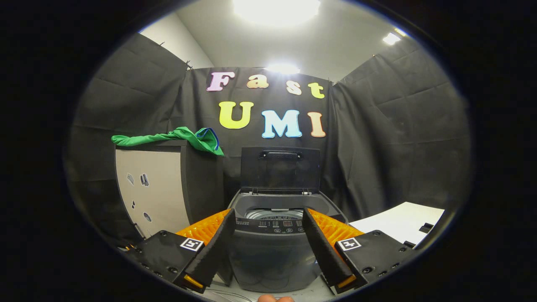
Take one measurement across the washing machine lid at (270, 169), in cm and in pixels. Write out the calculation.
Actual span: about 34.1 cm
Opposite edges: (240, 169), (320, 171)
Span in pixels = sqrt((320 - 240)^2 + (171 - 169)^2) = 80 px
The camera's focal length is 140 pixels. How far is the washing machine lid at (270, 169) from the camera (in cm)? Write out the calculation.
Distance from the camera = focal length * actual span / span in pixels = 140 * 34.1 / 80 = 59.7 cm
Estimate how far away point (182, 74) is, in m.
0.942
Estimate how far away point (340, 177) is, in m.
1.089
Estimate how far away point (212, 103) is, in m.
1.094
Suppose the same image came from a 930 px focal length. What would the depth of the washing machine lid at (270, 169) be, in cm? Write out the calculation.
Distance from the camera = focal length * actual span / span in pixels = 930 * 34.1 / 80 = 396.4 cm
